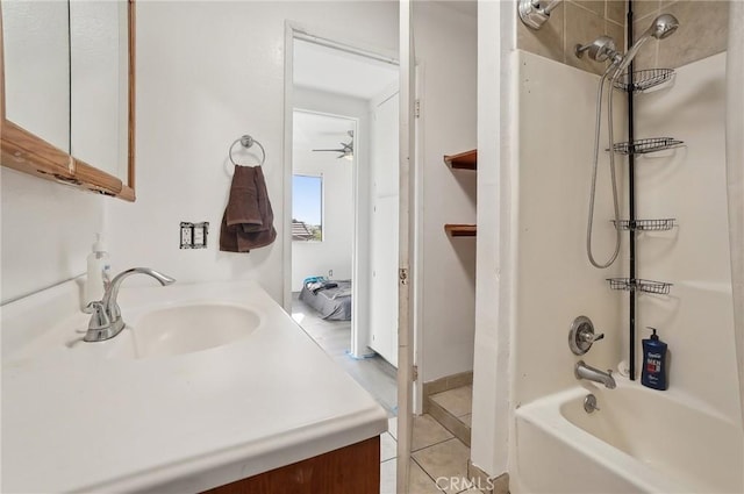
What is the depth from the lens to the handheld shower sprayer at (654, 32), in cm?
122.8
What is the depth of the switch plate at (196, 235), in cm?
151.3
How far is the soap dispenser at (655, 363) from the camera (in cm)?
143.4
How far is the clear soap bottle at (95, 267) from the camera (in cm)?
89.2
